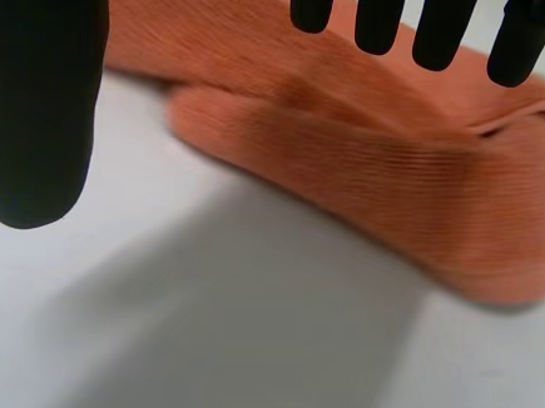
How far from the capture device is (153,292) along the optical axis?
158mm

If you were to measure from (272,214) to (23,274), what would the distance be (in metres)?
0.09

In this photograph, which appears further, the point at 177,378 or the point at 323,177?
the point at 323,177

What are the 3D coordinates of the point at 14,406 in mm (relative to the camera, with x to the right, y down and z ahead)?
(-65, 51, 127)

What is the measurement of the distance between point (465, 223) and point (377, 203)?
3.6cm

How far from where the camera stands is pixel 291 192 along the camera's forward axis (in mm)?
206

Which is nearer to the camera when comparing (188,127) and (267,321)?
(267,321)

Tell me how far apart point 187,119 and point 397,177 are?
3.62 inches

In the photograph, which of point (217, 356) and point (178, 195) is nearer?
point (217, 356)

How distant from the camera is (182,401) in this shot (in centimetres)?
13.6

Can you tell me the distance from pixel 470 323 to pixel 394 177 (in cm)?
6.3

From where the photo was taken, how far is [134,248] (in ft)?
0.55

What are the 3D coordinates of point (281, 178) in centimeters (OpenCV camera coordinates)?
(0.4, -1.1, 20.3)

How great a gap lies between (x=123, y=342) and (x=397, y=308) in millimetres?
94

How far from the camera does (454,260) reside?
19.3 cm

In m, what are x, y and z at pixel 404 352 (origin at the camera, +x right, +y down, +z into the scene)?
(0.044, 0.050, 0.165)

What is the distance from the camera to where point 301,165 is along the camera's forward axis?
202 millimetres

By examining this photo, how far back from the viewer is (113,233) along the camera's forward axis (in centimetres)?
17.0

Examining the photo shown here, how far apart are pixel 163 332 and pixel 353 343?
0.200ft

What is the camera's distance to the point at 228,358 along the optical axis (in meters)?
0.15

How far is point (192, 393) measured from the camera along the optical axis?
0.453ft
